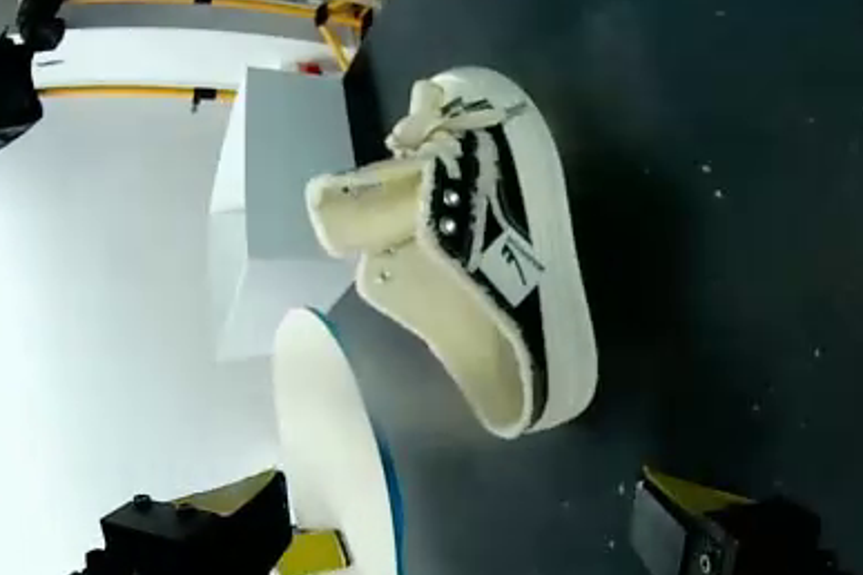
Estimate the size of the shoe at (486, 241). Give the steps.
Actual span ≈ 18.2 cm
Edge pixels: (389, 137), (596, 359)
Apparent span = √((596 - 389)² + (359 - 137)²) = 304 px
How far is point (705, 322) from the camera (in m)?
0.21
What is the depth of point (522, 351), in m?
0.25
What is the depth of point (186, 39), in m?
1.60
